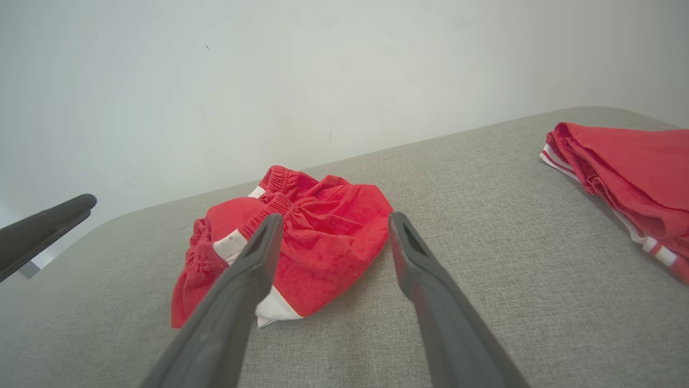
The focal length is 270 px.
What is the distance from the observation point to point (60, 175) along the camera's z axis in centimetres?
71.1

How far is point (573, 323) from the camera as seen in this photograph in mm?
153

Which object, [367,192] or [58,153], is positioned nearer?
[367,192]

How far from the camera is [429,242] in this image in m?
0.230

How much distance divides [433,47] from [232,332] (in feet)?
1.884

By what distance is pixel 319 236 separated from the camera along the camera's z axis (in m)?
0.203

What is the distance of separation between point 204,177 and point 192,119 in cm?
14.6

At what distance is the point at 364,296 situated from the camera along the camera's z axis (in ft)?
0.676

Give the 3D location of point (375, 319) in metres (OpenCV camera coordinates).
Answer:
(0.021, 0.076, 0.190)

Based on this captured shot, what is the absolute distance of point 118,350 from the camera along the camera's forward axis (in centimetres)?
23.2

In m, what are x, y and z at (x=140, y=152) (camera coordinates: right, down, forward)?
(-0.520, -0.154, 0.653)

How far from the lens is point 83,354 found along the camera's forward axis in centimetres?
24.1

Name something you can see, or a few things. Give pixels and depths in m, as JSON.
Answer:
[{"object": "garment", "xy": [302, 248], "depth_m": 0.200}, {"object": "jersey", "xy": [630, 177], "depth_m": 0.196}]

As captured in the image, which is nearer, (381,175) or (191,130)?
(381,175)

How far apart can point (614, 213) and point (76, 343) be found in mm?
512

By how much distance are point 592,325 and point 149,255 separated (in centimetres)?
45.2

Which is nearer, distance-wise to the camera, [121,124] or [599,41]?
[599,41]

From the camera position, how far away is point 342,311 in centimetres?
20.1
